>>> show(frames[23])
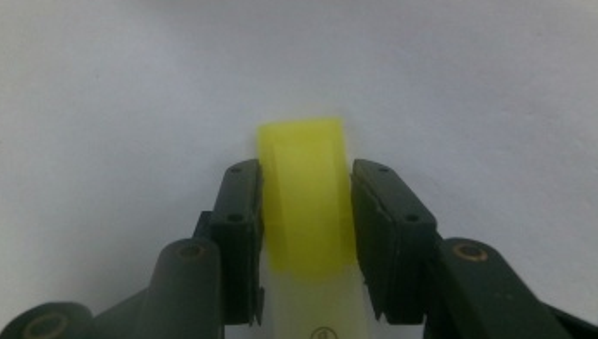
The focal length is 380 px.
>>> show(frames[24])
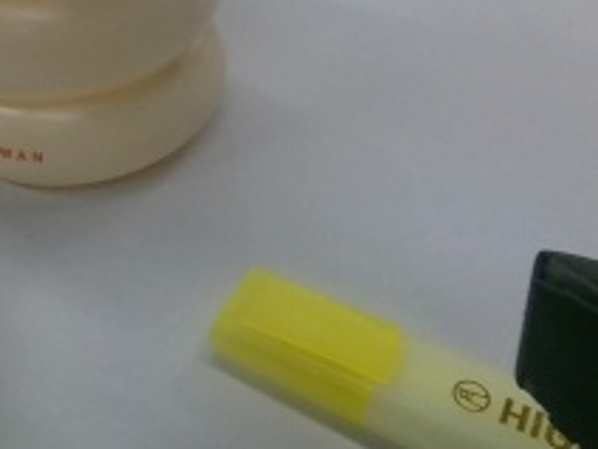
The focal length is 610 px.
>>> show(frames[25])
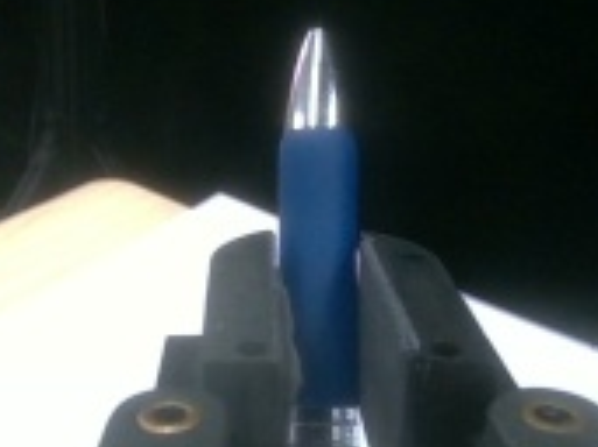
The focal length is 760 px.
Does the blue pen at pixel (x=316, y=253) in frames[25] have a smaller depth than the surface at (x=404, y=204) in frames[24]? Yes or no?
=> yes
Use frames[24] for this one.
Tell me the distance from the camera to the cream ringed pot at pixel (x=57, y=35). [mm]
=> 148 mm
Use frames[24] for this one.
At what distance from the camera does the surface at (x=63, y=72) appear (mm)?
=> 154 mm
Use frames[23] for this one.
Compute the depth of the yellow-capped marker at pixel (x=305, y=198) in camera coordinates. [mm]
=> 92 mm
